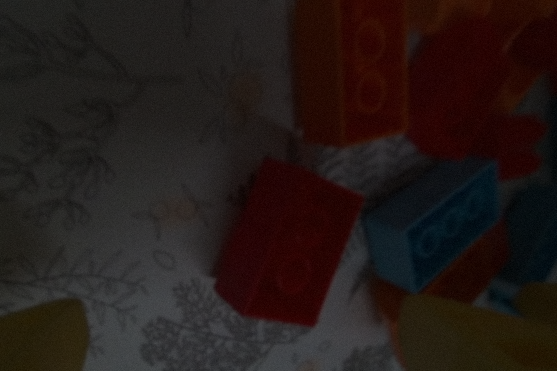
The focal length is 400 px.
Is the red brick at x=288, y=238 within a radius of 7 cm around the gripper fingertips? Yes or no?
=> Yes.
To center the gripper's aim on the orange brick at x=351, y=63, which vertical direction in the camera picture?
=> Up.
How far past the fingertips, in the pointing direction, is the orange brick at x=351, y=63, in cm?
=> ~5.9 cm.
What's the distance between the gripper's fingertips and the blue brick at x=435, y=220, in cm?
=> ~10.8 cm.
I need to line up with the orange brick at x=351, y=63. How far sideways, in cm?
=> 3.5 cm to the right.
